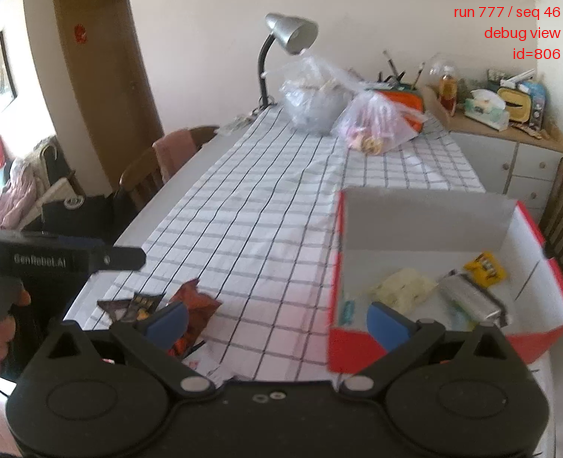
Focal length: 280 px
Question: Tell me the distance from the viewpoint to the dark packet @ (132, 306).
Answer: 351 mm

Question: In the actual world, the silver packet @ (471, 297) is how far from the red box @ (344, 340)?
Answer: 186 mm

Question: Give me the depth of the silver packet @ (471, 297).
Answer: 272 mm

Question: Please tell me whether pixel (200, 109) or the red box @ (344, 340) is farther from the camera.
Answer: pixel (200, 109)

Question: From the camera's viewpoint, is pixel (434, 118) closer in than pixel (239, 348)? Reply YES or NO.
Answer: NO

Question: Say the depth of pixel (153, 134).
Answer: 2585 mm

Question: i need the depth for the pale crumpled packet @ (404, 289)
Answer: 305 mm

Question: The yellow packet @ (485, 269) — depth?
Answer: 316 mm

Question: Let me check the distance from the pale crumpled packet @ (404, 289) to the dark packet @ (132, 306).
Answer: 370 mm

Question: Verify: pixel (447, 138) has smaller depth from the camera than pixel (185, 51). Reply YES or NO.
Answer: YES

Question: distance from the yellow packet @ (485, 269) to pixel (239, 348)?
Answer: 356 mm

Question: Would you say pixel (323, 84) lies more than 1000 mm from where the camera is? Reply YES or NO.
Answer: NO

